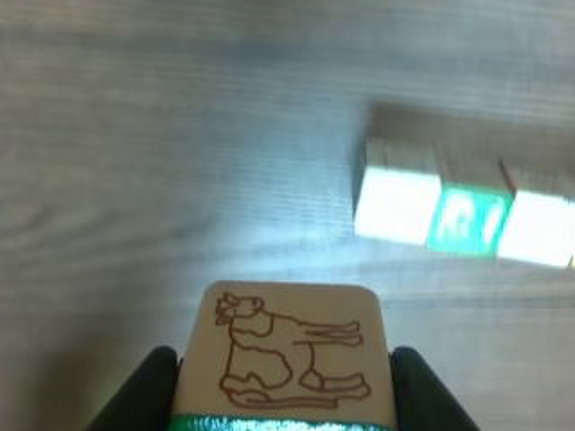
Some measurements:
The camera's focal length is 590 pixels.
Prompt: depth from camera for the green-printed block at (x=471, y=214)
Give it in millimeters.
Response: approximately 236 mm

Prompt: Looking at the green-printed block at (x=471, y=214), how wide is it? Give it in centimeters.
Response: approximately 2.8 cm

